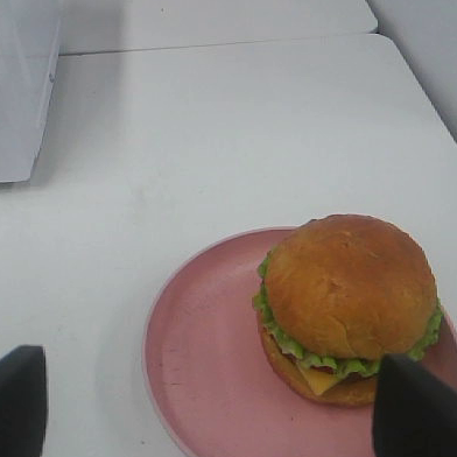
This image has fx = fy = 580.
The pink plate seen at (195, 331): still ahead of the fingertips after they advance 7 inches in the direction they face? yes
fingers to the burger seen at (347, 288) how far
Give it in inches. 8.4 inches
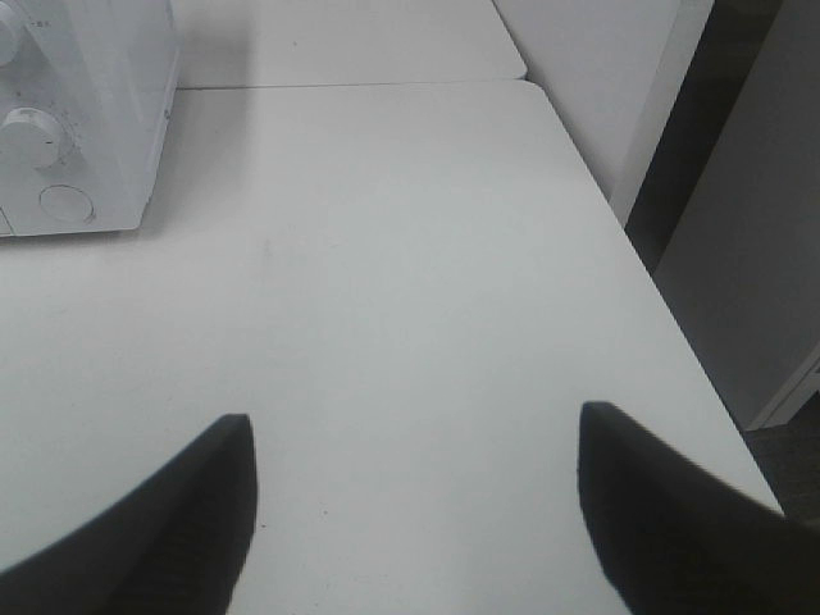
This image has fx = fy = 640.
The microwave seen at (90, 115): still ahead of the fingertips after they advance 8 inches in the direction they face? yes
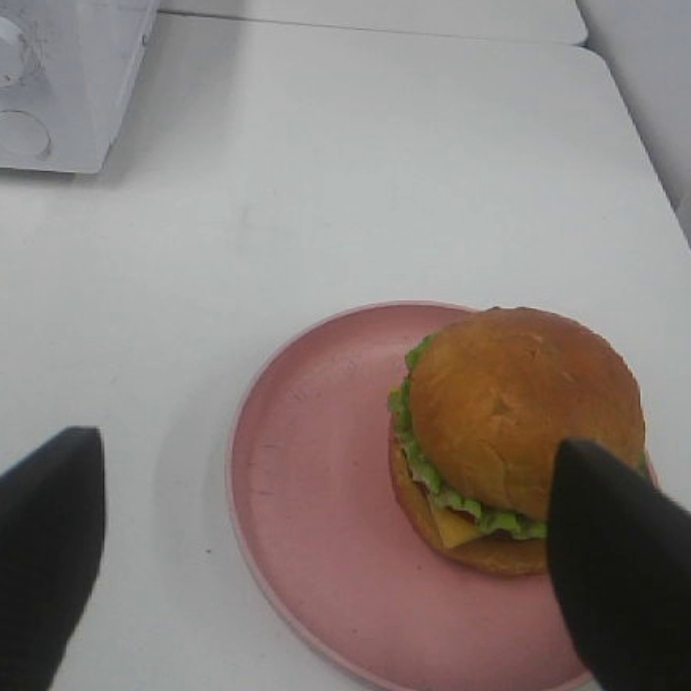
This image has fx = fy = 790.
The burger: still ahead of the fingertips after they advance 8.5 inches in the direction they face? no
